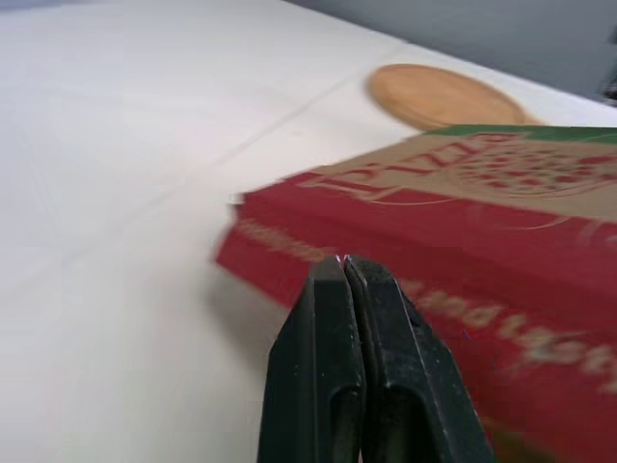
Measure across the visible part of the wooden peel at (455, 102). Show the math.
True span ≈ 20.9 cm
Edges: (369, 87), (534, 117)
Apparent span = √((534 - 369)² + (117 - 87)²) = 168 px
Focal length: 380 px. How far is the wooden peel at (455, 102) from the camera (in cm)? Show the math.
Distance = focal length · true span / apparent span = 380 · 20.9 / 168 = 47.3 cm
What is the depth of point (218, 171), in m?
0.30
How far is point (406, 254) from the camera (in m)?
0.12
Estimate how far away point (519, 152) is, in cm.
21.6
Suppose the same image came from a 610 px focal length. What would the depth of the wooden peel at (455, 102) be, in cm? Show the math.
Distance = focal length · true span / apparent span = 610 · 20.9 / 168 = 75.9 cm
